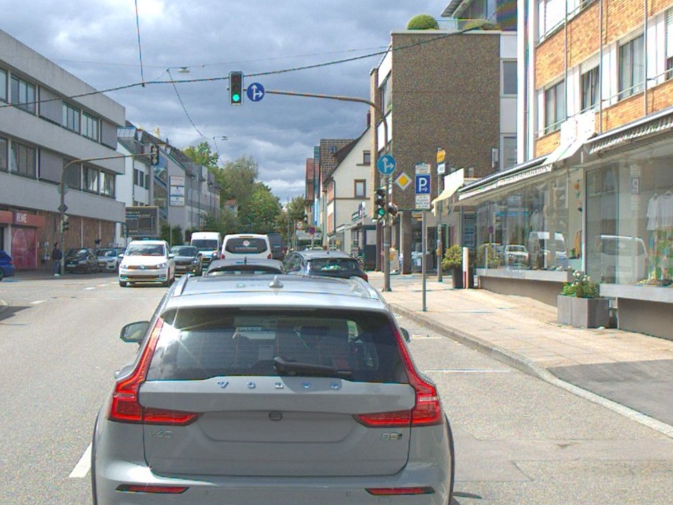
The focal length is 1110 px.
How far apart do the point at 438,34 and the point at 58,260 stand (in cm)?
2215

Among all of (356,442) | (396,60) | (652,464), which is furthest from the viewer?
(396,60)

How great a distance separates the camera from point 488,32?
52.6 meters

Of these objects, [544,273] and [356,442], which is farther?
[544,273]

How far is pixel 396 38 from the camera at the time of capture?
52.5m

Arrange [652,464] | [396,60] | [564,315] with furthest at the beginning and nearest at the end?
1. [396,60]
2. [564,315]
3. [652,464]

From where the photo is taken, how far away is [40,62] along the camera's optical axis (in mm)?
64815

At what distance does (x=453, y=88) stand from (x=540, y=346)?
36683 millimetres

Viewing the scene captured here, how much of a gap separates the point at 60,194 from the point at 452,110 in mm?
28144

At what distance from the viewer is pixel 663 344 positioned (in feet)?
55.2

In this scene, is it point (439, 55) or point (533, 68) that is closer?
point (533, 68)

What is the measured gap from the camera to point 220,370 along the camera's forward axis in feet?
18.8

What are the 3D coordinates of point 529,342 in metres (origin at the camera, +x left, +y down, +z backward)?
(-3.06, 1.36, -17.77)

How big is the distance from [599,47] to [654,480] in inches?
879

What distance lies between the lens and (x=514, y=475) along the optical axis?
842 centimetres

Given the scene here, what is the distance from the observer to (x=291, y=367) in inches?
271

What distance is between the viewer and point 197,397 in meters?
4.92

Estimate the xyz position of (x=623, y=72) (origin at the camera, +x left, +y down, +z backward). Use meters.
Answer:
(-7.06, -4.24, -27.83)

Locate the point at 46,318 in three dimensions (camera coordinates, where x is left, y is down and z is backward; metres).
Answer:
(6.57, 1.42, -24.81)

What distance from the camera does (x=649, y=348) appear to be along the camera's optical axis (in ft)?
53.2

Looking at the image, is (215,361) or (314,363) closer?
(215,361)

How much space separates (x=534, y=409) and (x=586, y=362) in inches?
137

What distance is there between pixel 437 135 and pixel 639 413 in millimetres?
41734
